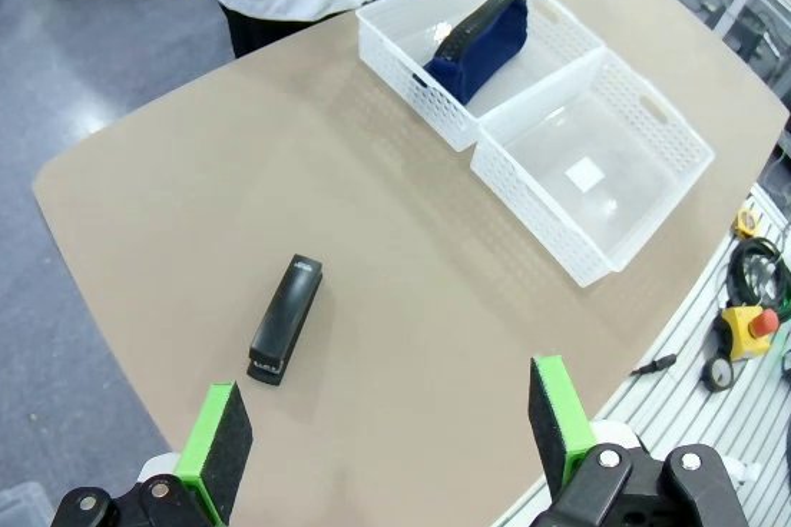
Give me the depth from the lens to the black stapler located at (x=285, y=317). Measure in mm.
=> The black stapler located at (x=285, y=317) sits about 446 mm away.
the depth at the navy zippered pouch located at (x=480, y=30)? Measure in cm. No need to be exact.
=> Roughly 57 cm from the viewpoint.
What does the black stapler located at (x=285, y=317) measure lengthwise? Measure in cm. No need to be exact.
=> 12 cm or so.
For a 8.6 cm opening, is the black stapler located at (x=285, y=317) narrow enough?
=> Yes
